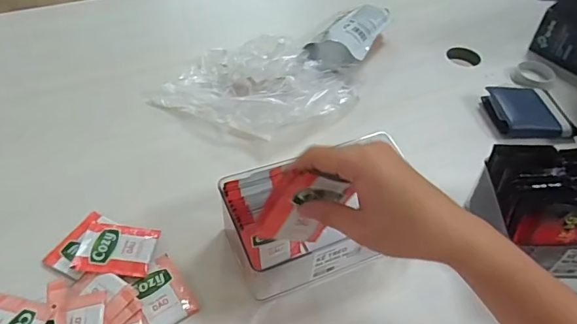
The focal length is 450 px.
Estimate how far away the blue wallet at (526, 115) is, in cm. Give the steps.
Edges: (485, 88), (571, 135)
Actual span ≈ 14.6 cm
Span in pixels = √((571 - 485)² + (135 - 88)²) = 98 px
Depth = focal length × actual span / span in pixels = 450 × 14.6 / 98 = 67.0 cm
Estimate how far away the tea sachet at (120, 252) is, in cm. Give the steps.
Edges: (79, 245), (153, 254)
Actual span ≈ 8.0 cm
Span in pixels = √((153 - 79)² + (254 - 245)²) = 75 px
Depth = focal length × actual span / span in pixels = 450 × 8.0 / 75 = 48.0 cm
